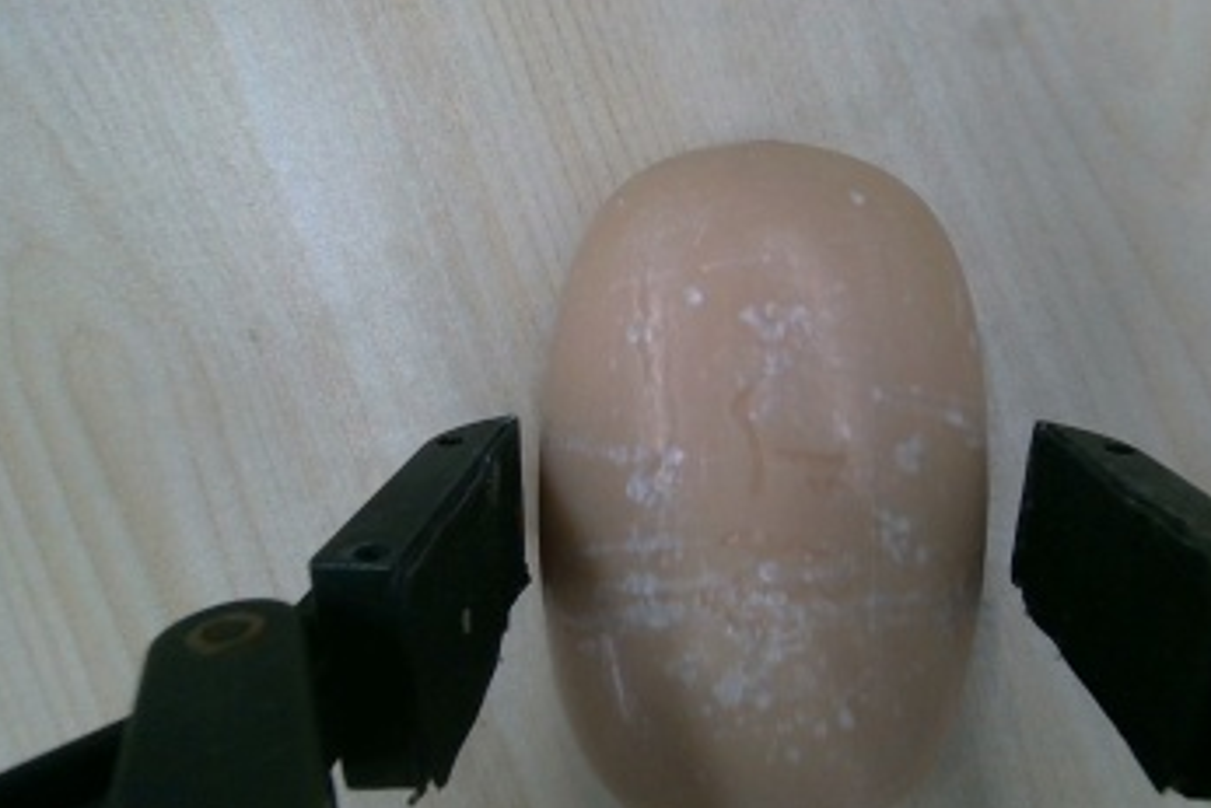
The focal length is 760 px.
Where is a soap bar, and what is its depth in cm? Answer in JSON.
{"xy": [761, 463], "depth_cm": 7.4}
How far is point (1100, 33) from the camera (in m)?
0.116
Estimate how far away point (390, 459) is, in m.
0.115
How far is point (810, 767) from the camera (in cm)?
8.7
